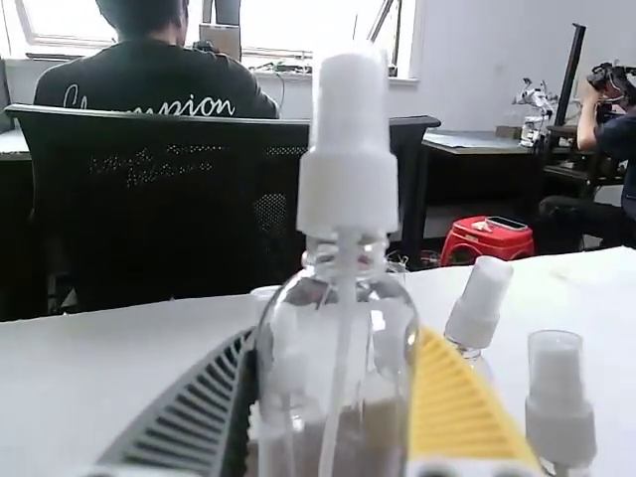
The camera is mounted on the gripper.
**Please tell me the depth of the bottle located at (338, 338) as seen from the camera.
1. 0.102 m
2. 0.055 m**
1. 0.102 m

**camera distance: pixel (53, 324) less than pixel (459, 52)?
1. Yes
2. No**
1. Yes

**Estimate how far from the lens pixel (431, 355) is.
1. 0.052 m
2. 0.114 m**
2. 0.114 m

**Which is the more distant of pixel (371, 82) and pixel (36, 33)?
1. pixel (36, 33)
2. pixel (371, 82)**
1. pixel (36, 33)

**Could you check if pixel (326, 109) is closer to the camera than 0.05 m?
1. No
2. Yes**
1. No

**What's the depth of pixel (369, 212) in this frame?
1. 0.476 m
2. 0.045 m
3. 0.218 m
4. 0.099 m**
4. 0.099 m

